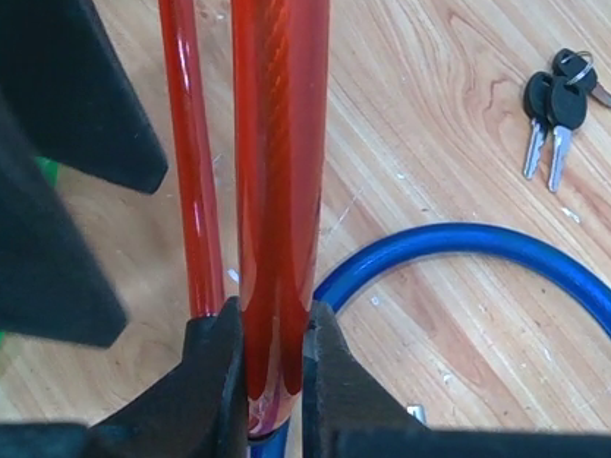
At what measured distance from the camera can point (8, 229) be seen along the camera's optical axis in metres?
0.122

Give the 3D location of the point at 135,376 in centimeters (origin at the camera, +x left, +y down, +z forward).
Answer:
(5.9, 5.1, 21.7)

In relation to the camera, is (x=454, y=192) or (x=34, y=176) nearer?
(x=34, y=176)

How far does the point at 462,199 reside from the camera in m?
0.270

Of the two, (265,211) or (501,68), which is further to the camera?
(501,68)

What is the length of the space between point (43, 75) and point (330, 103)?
0.439ft

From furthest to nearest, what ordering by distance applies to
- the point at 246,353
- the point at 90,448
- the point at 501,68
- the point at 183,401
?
the point at 501,68 → the point at 246,353 → the point at 183,401 → the point at 90,448

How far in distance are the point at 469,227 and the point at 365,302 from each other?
5.3 cm

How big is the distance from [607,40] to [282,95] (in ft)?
0.983

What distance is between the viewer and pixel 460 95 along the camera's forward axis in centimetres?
29.0

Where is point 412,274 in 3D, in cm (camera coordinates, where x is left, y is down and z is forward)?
(-4.3, 1.8, 25.3)

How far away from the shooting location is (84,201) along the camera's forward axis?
235mm

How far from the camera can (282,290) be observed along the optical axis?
10.4 centimetres

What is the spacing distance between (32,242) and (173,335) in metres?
0.105

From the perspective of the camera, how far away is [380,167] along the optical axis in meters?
0.267

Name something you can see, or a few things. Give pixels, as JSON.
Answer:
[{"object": "blue cable", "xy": [575, 283]}]

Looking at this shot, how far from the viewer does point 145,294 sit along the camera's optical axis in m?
0.228

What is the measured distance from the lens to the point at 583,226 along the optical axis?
27.9 centimetres
